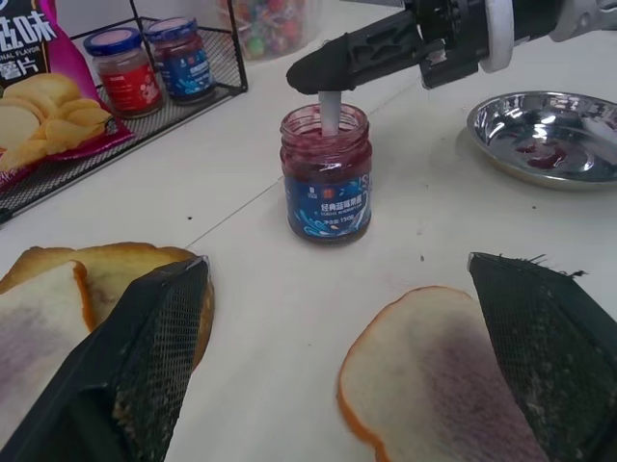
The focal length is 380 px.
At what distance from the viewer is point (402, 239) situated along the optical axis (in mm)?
262

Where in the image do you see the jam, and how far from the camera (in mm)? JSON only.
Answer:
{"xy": [326, 185], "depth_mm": 225}

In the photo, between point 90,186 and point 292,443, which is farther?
point 90,186

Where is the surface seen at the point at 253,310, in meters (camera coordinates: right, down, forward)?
(-0.034, 0.047, 0.229)

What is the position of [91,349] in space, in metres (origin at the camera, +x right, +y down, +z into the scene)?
(-0.035, 0.019, 0.061)

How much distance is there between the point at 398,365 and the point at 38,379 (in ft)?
0.55

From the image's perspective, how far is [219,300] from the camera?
0.780 feet

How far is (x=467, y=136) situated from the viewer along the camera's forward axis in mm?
350

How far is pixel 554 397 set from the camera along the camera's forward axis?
6.6 cm

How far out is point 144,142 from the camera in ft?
1.29

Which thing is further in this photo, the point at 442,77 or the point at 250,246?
the point at 250,246

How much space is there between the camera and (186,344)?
84 millimetres

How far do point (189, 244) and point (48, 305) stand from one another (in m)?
0.10

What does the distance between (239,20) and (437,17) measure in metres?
0.40

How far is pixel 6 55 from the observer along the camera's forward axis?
28.5 centimetres

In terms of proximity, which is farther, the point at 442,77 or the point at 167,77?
the point at 167,77

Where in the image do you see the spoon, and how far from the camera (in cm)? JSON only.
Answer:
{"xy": [328, 114], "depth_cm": 22.9}

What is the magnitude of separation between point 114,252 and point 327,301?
14.4cm

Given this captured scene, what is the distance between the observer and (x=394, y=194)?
0.978 feet
